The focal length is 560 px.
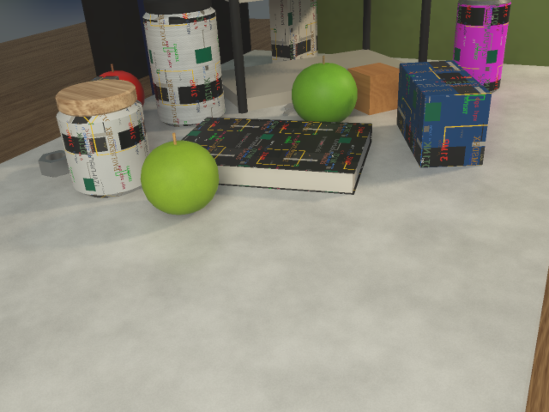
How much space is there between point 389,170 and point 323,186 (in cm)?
8.1

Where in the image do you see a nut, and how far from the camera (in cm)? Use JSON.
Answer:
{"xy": [54, 164], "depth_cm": 59.3}

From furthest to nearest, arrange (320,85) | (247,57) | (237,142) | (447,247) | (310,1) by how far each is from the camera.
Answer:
(247,57)
(310,1)
(320,85)
(237,142)
(447,247)

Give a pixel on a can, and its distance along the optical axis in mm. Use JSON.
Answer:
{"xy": [482, 39], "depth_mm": 732}

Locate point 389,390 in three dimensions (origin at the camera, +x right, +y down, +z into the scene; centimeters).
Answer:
(6.3, 10.2, 31.0)

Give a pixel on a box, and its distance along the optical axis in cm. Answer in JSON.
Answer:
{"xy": [443, 113], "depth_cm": 54.1}

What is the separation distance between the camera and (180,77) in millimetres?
681

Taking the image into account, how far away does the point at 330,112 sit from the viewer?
65.5 cm

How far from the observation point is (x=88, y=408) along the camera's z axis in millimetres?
310

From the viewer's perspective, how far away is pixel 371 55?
0.93 m

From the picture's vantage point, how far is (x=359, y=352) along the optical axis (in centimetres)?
33.8

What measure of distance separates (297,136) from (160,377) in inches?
13.42

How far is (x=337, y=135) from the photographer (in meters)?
0.60

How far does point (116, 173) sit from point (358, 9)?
80.0cm

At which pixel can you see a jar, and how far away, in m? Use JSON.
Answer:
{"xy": [184, 60], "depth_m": 0.672}

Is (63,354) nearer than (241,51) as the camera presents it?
Yes

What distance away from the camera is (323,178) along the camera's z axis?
1.725ft

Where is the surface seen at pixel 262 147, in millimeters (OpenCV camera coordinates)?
(-13, -61, 582)

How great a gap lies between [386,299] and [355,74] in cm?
41.6

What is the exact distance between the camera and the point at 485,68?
29.47 inches

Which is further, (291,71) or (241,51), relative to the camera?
(291,71)
